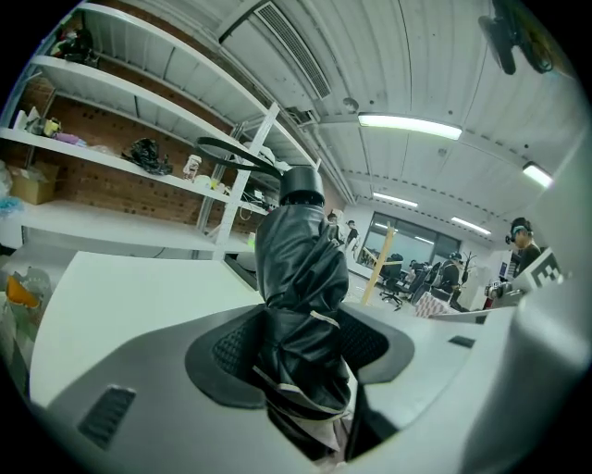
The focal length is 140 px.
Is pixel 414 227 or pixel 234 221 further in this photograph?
pixel 414 227

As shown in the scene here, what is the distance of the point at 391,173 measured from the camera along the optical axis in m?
2.766

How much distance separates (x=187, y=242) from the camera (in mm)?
915

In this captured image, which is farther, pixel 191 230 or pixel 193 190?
pixel 191 230

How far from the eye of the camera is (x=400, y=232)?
4.359 meters

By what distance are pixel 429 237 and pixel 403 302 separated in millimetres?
2570

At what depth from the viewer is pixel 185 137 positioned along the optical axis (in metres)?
0.943

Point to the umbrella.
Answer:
[301,297]

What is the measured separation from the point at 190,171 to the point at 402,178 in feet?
12.667

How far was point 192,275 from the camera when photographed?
13.78 inches

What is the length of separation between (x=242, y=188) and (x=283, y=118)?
65.89 inches

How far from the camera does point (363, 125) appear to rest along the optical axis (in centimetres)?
140.5

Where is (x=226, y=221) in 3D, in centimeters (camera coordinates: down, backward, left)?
(-11.5, -109.0, 60.7)

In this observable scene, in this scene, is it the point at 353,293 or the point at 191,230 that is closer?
the point at 191,230

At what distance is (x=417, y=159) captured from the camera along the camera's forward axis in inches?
76.23

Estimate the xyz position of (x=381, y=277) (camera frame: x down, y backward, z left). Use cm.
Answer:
(137.8, -411.8, -272.3)

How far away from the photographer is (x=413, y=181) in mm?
2614

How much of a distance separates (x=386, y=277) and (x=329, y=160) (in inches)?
136.53
